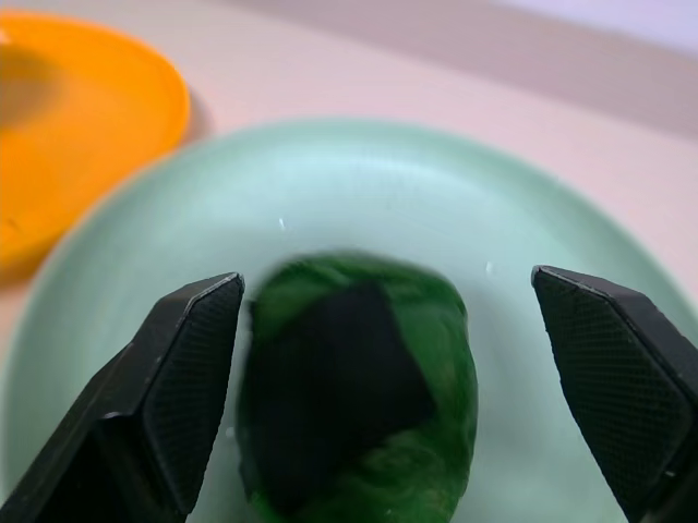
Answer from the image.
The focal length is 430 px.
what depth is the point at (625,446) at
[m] 0.070
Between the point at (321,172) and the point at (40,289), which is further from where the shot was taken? point at (321,172)
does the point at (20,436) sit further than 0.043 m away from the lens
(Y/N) Y
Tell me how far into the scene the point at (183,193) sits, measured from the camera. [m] 0.158
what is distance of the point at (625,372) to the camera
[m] 0.069
